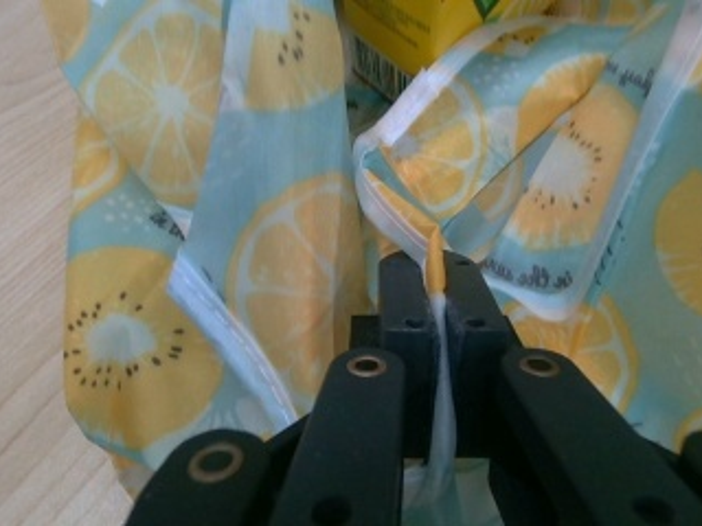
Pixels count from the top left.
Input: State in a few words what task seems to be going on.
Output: Gripping the edge of a patterned bag
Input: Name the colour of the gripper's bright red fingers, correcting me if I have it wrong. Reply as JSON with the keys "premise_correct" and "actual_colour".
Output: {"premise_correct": false, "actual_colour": "black"}
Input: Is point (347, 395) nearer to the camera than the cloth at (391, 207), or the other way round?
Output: point (347, 395)
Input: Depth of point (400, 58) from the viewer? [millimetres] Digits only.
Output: 140
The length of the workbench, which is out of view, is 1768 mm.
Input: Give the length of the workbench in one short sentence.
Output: The workbench is 1768 mm long.
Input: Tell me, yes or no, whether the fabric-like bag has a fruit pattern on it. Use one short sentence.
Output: Yes, the bag is printed with a fruit pattern.
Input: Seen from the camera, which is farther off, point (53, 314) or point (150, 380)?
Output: point (53, 314)
